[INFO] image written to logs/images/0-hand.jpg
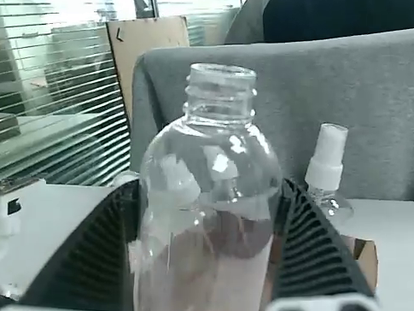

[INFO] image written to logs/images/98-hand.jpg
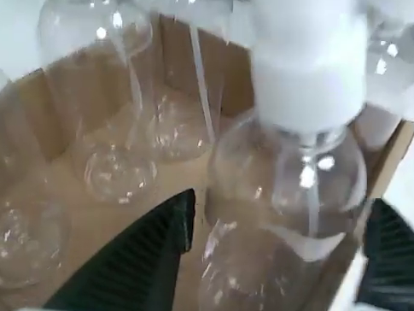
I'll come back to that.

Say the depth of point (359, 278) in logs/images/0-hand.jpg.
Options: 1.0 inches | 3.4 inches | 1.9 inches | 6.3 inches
3.4 inches

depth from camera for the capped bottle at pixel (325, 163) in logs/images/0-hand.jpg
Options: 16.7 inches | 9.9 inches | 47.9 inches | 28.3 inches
9.9 inches

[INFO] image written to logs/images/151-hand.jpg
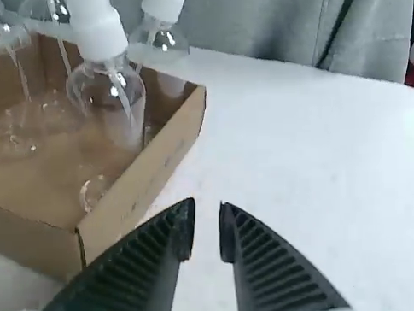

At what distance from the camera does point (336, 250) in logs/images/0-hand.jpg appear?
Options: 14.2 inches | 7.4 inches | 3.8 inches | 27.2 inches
3.8 inches

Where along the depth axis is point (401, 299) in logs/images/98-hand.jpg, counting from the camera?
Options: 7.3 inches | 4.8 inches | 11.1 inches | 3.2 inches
3.2 inches

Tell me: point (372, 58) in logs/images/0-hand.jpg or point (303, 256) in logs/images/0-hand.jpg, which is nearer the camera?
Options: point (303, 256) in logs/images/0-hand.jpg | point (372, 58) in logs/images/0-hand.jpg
point (303, 256) in logs/images/0-hand.jpg

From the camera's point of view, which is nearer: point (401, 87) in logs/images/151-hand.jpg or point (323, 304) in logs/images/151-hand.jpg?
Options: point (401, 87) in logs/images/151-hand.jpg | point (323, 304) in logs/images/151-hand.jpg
point (323, 304) in logs/images/151-hand.jpg

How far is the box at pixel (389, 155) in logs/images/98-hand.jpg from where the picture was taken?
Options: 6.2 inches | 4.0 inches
6.2 inches

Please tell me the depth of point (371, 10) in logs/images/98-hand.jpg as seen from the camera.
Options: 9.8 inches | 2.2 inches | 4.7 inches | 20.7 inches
4.7 inches

